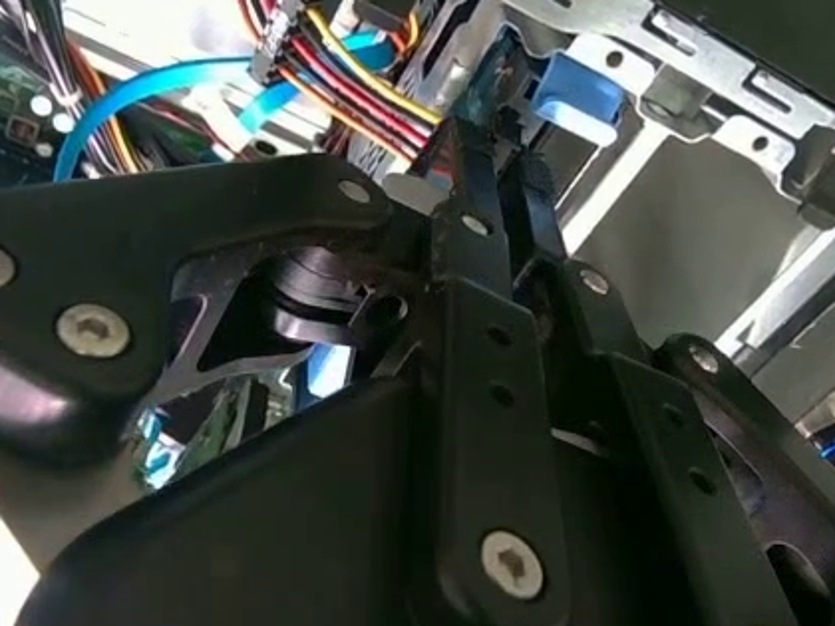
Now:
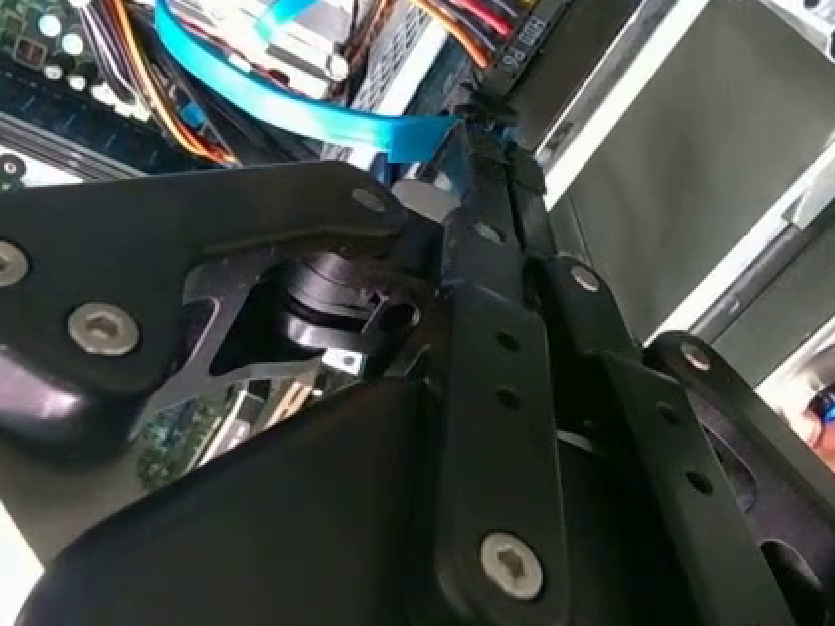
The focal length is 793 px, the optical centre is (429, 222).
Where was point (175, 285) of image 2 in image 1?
on the gripper
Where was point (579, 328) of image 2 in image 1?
on the gripper
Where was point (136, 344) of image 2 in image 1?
on the gripper
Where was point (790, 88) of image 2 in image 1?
[753, 192]
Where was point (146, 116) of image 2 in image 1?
hidden
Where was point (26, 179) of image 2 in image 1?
hidden
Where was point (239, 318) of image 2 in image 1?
on the gripper
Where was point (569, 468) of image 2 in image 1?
on the gripper
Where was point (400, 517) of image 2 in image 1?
on the gripper
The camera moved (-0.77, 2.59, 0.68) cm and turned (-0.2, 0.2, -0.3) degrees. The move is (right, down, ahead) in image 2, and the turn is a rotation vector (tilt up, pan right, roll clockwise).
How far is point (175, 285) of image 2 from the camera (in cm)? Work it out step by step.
Same point in image 1: it moves with the camera, so can't triangulate
Depth ≈ 8.0 cm
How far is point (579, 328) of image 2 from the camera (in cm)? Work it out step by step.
Same point in image 1: it moves with the camera, so can't triangulate
Depth ≈ 11.0 cm
